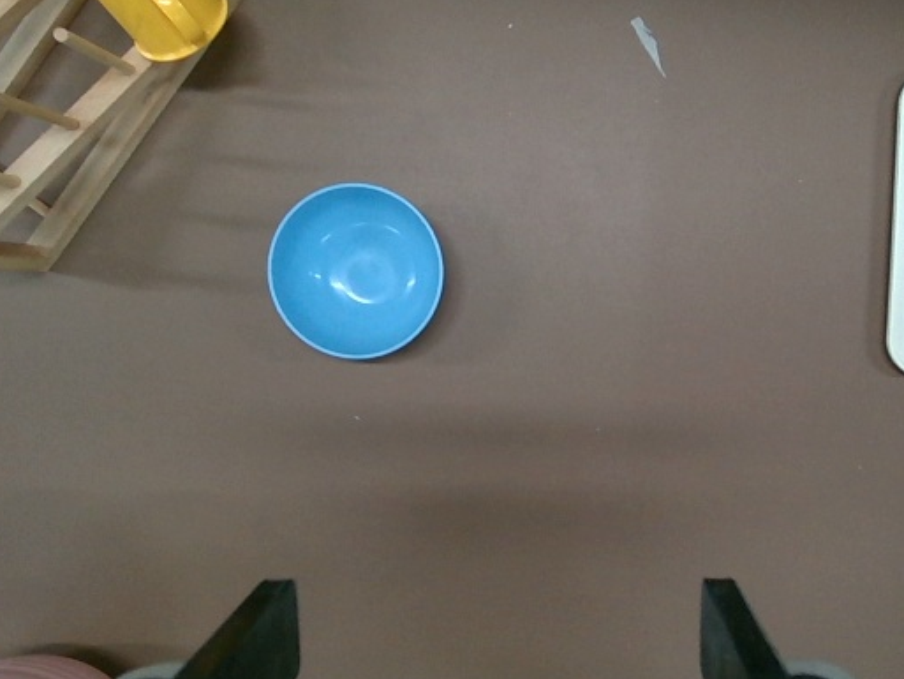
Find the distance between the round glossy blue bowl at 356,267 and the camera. Depth: 56.1 centimetres.
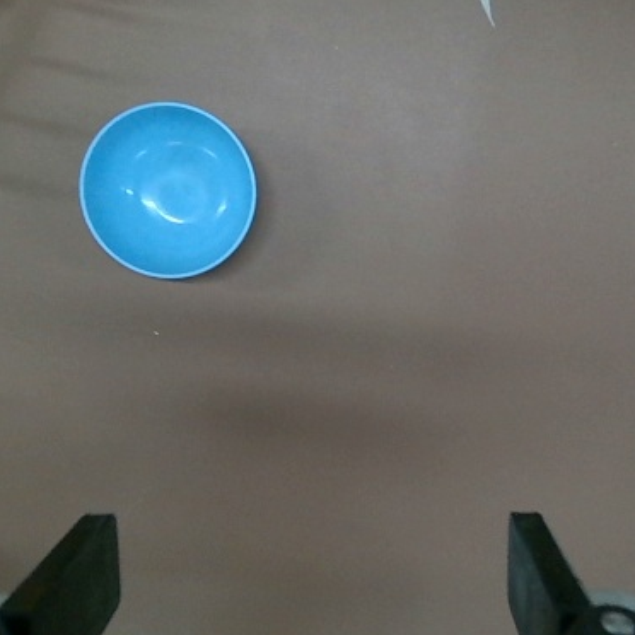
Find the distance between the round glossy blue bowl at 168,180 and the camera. Depth: 54.2 centimetres.
